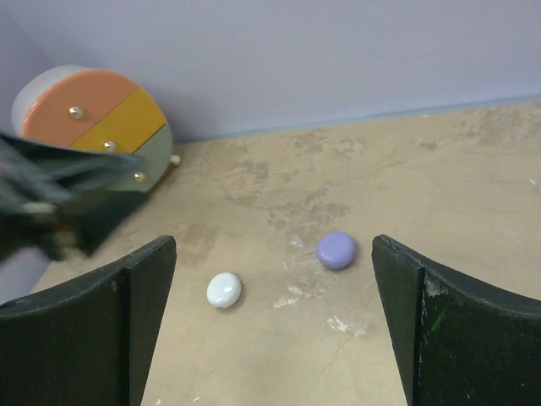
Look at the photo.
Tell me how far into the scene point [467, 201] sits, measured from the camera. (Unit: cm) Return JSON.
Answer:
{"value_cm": 40.7}
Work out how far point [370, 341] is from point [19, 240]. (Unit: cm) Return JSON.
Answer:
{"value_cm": 33.4}
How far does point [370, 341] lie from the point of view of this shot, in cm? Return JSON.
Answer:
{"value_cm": 35.5}
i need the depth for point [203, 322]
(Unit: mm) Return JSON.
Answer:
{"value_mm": 450}
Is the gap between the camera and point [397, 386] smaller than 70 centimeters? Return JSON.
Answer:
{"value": true}
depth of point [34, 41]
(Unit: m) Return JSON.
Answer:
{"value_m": 0.685}
